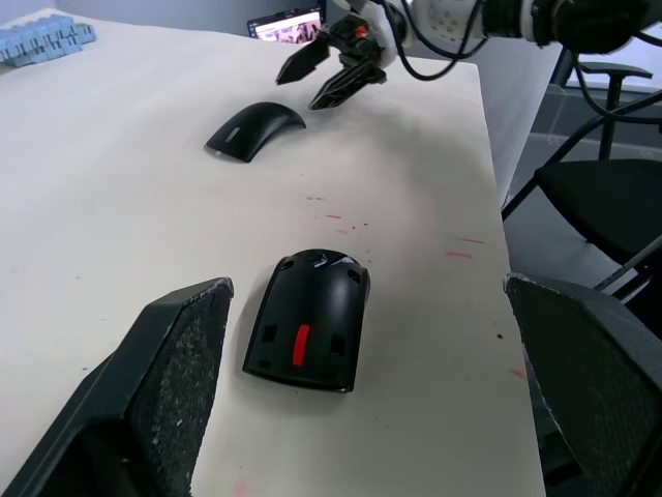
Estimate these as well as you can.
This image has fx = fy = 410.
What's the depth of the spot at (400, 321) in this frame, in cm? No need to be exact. It's 25 cm away.
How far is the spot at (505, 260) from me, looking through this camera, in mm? It's 294 mm away.
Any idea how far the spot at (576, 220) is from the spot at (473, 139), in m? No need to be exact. roughly 0.63 m
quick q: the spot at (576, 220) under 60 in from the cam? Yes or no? Yes.
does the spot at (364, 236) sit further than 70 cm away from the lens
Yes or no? No.
